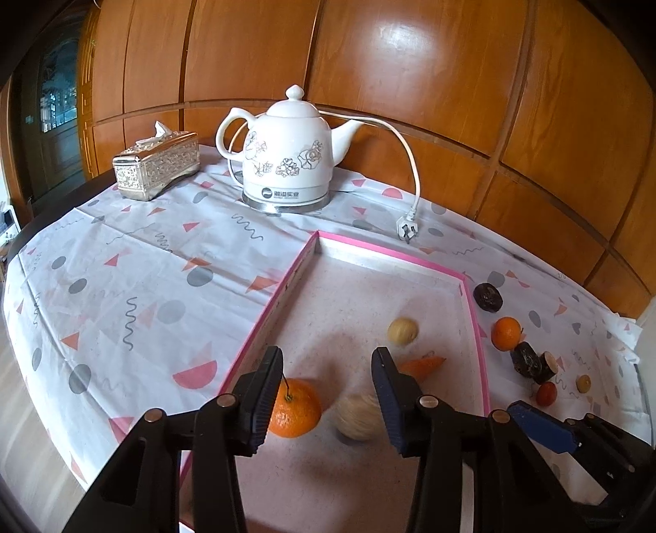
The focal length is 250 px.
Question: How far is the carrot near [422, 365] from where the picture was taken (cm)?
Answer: 18.9 cm

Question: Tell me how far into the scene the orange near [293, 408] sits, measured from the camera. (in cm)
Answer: 13.4 cm

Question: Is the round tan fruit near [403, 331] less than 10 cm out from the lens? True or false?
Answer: False

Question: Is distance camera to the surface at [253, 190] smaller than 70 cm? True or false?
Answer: True

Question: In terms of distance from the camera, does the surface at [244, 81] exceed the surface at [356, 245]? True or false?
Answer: True

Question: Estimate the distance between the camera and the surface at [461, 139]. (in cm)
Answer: 35.3 cm

